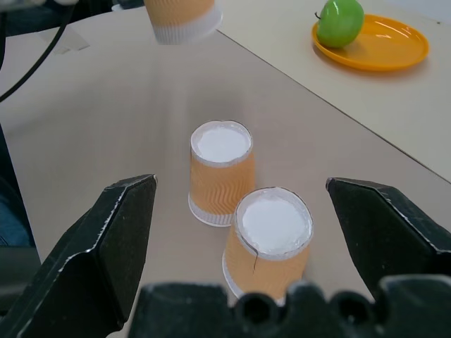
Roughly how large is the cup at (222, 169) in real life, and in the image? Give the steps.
Physical span ≈ 10.3 cm
Edges: (220, 226), (224, 120)
Apparent span = √((224 − 220)² + (226 − 120)²) = 106 px
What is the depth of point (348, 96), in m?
0.415
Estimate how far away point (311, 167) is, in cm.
32.3
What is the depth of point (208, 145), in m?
0.236
